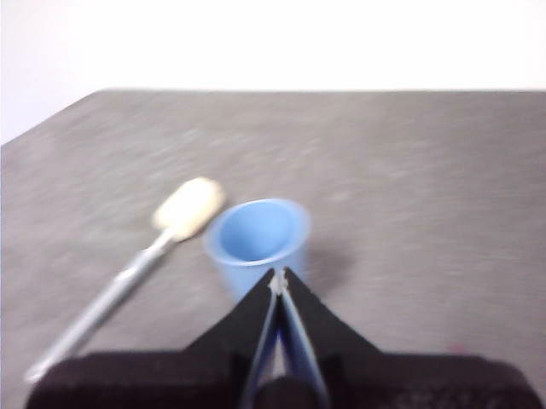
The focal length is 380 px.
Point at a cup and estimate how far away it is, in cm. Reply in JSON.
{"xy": [258, 236], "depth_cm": 36.1}
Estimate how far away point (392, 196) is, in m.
0.493
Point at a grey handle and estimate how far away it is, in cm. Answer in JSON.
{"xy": [90, 319], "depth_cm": 40.0}
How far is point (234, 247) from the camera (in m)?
0.353
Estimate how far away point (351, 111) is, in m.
0.689
